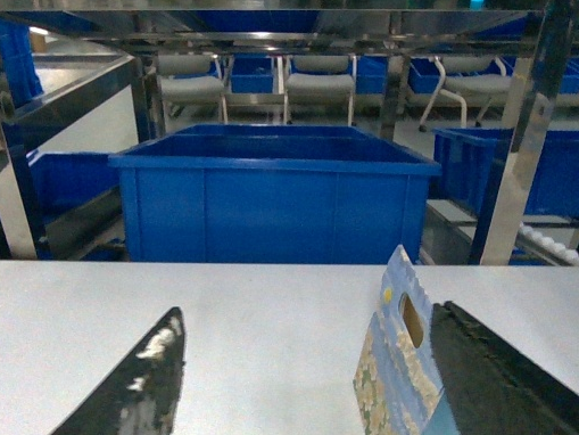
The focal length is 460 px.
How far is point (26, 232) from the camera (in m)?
0.630
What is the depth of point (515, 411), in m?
0.074
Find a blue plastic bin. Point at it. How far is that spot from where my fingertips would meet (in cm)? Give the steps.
Where the fingertips would meet: at (309, 321), depth ≈ 10.0 cm
Blue plastic bin: at (193, 182), depth ≈ 66.1 cm
Forward = object depth - fingertip depth = 66.1 - 10.0 = 56.1 cm
Right of the fingertips ≈ -11.8 cm
Down from the fingertips ≈ -7.3 cm
Straight-line distance = √(forward² + right² + down²) = √(56.1² + (-11.8)² + (-7.3)²) = 57.8 cm
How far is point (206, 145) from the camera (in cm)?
99.2
